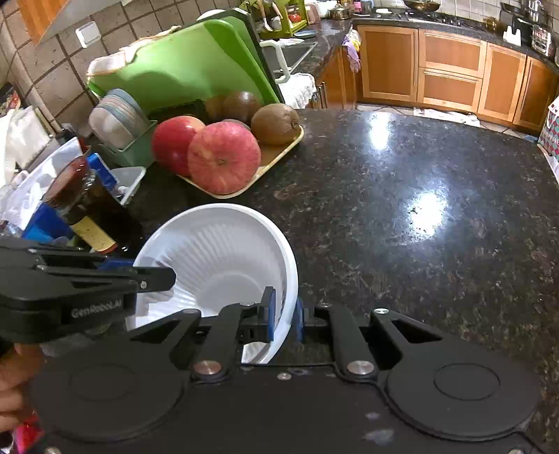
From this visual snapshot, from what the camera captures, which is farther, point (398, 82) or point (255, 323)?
point (398, 82)

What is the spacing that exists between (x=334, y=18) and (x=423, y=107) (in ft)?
3.657

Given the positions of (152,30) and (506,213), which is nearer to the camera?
(506,213)

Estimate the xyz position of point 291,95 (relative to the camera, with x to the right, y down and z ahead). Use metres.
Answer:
(0.016, -0.412, 0.727)

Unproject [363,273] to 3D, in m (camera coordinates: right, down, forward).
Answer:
(0.065, 0.037, 0.212)

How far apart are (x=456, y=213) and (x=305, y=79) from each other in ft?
2.532

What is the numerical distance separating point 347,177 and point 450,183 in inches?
4.67

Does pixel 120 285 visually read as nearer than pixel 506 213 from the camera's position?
Yes

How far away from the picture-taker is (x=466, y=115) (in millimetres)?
1812

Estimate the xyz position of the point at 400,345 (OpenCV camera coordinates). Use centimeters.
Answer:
(3.2, 3.2, 6.2)

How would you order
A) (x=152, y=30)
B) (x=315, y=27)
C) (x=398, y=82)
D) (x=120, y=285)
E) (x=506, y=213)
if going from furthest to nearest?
(x=398, y=82)
(x=315, y=27)
(x=152, y=30)
(x=506, y=213)
(x=120, y=285)

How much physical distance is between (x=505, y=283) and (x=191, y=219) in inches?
10.61

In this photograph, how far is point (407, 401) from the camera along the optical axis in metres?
0.041

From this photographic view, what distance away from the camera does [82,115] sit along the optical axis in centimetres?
60.8

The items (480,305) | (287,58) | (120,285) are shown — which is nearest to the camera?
(120,285)

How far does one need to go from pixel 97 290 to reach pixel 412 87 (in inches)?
96.70

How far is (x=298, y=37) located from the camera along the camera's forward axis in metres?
1.216

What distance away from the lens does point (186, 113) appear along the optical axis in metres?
0.468

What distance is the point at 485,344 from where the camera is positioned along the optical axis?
148 mm

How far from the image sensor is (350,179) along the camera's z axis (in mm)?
275

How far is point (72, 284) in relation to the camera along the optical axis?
0.090 metres

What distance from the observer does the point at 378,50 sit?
1.672 m

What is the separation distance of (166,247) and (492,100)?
2.600m
